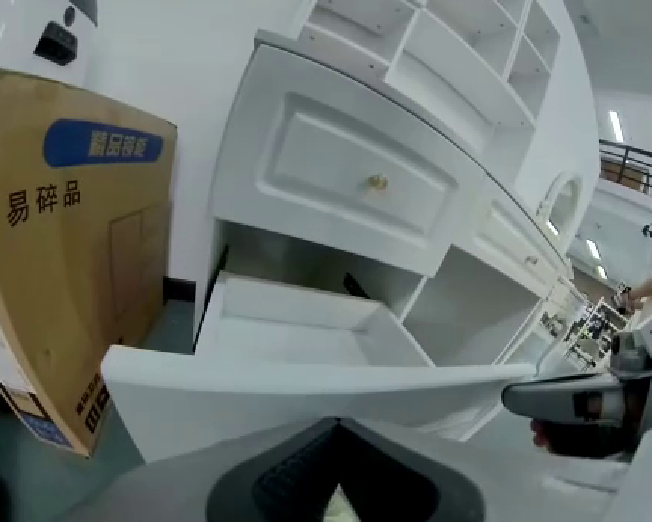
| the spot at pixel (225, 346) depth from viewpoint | 31.8 centimetres |
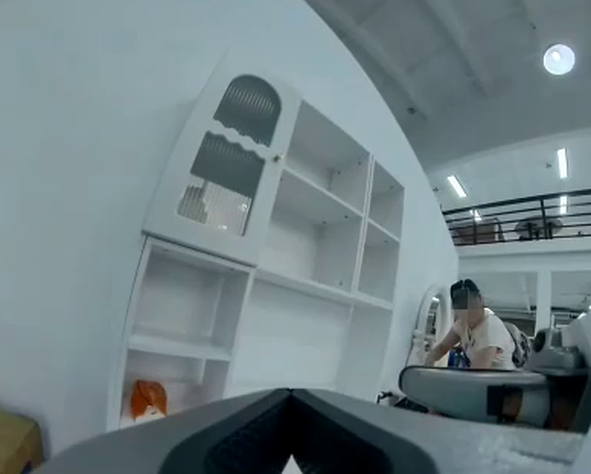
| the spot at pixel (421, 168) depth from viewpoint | 174.1 centimetres |
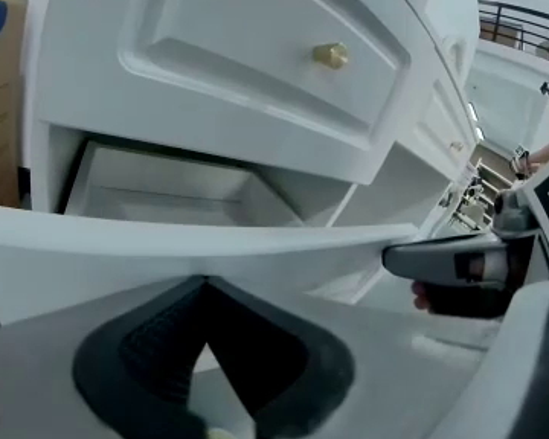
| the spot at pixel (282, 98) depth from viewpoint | 17.0 centimetres |
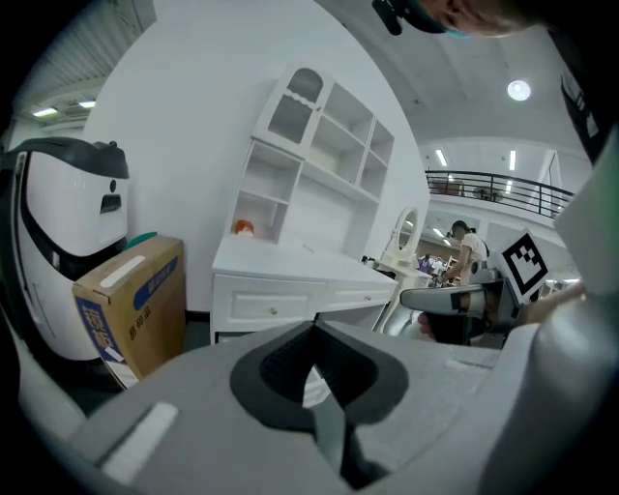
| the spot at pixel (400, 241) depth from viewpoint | 169.6 centimetres |
